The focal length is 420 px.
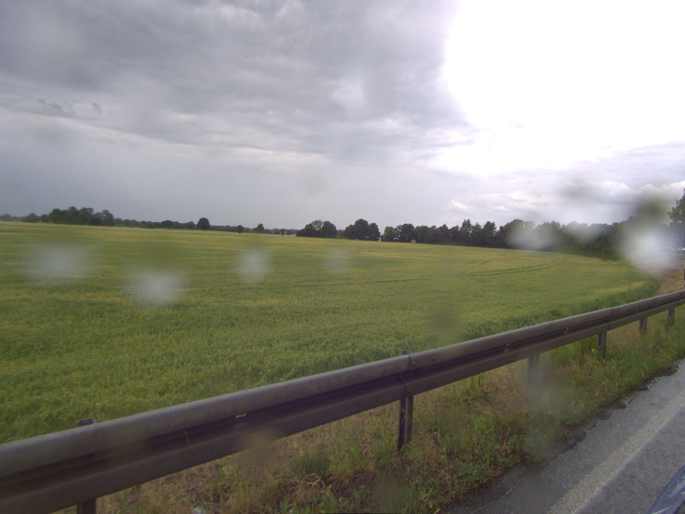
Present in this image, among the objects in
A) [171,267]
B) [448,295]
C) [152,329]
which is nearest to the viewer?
[152,329]

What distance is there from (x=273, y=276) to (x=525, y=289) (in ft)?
53.2

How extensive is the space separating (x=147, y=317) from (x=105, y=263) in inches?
840

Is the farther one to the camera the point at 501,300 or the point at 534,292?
the point at 534,292

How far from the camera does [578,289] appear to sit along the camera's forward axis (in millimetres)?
27097

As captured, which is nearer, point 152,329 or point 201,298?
point 152,329

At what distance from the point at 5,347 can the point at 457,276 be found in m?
29.3

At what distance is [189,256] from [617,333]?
132 feet

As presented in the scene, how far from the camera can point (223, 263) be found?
1417 inches

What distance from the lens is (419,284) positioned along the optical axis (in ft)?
86.9

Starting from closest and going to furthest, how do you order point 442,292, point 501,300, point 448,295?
point 501,300, point 448,295, point 442,292

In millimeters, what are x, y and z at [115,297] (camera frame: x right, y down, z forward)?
(-8445, 1431, 16181)

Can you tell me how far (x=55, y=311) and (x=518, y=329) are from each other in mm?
13944

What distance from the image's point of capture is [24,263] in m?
27.6

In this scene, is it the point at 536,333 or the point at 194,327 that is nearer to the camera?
the point at 194,327

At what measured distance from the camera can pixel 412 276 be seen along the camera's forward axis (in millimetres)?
31321

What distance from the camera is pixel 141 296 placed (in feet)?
54.8

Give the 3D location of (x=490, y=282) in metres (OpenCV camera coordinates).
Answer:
(10.27, 1.72, 28.99)

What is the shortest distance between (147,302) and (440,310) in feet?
34.9

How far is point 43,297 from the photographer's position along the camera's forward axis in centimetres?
1564

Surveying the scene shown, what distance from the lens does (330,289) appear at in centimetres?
2156

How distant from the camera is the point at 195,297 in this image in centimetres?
1708

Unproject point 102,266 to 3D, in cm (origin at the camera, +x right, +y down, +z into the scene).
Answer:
(-1586, 57, 2874)
